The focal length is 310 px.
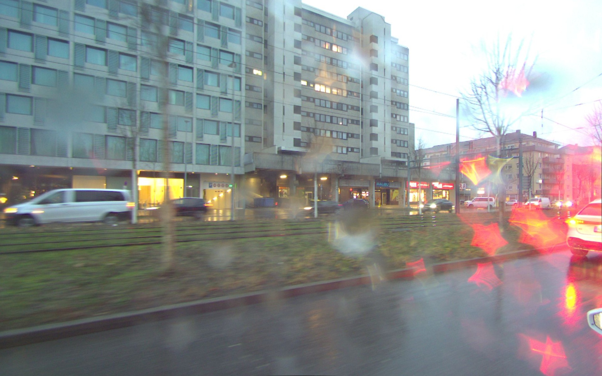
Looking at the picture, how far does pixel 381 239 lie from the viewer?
9.17m

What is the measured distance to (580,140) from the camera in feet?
50.8

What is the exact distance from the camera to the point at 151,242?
26.7 ft

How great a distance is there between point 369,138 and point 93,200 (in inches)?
2125

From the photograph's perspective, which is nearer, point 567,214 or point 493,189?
point 567,214

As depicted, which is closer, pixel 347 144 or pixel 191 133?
pixel 191 133

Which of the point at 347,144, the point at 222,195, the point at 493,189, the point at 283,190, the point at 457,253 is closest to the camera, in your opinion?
the point at 457,253

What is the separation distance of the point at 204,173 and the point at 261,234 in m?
30.9

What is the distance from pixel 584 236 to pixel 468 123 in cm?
478

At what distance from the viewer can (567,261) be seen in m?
7.10

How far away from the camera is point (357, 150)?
209ft

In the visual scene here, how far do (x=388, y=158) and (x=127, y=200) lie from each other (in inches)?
2071

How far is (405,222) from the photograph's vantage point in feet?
47.0

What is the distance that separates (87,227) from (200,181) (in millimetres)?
27049

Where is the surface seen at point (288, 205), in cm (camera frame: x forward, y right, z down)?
(4339, -203, 199)

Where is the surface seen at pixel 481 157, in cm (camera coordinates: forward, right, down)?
(3658, 2112, -373)

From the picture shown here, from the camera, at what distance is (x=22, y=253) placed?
6.31 m

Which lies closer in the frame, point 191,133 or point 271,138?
point 191,133

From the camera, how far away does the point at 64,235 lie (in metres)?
9.06

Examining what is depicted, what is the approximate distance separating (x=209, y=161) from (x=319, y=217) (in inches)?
926

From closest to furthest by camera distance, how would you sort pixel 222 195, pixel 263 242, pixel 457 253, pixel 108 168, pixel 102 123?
1. pixel 457 253
2. pixel 263 242
3. pixel 102 123
4. pixel 108 168
5. pixel 222 195

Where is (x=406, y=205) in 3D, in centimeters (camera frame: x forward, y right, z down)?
(4590, 1530, 223)

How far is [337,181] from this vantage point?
3900cm
